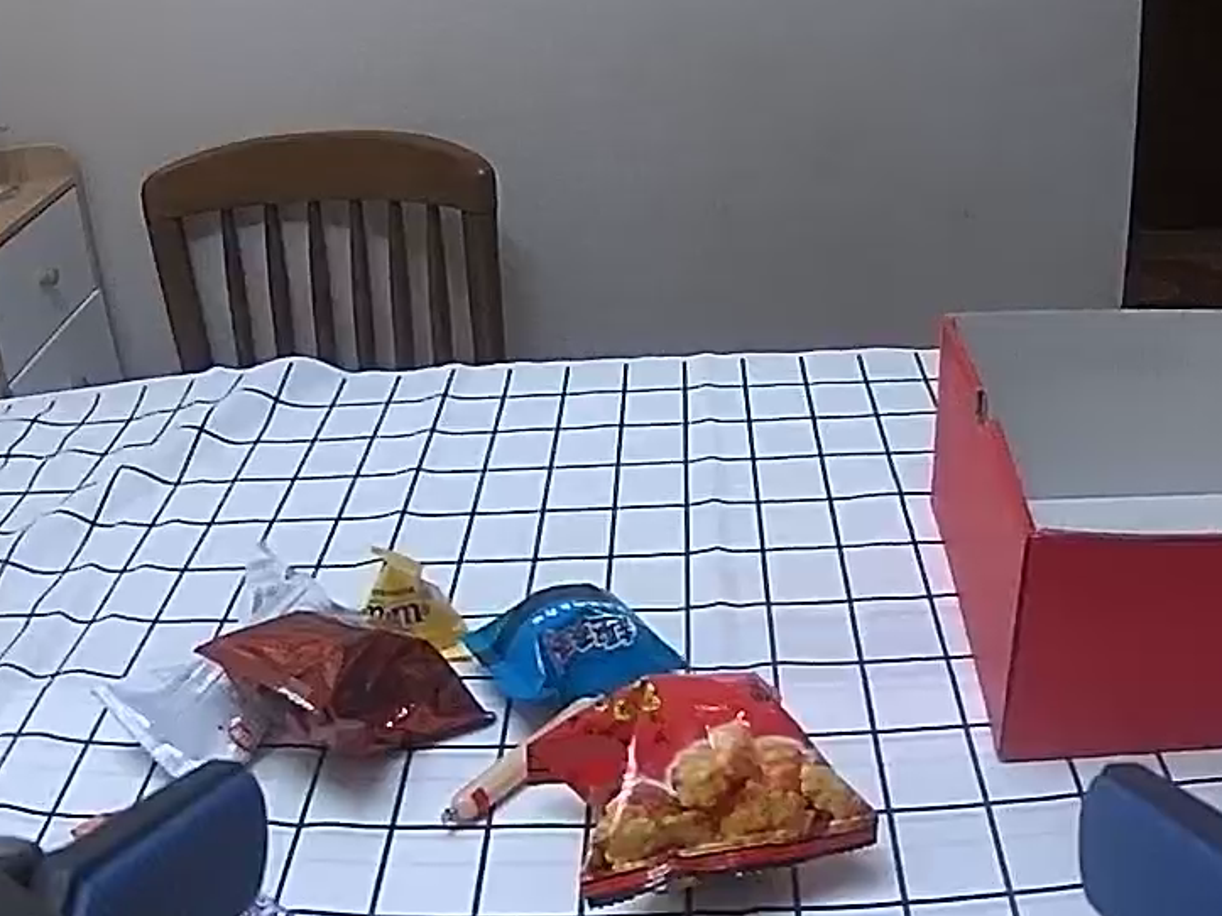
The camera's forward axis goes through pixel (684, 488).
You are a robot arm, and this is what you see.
Operator: If the camera's axes are x right, y down, z forward, what are the coordinates of the blue packet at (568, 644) relative to the camera, in mm?
Robot: (-45, 68, 510)
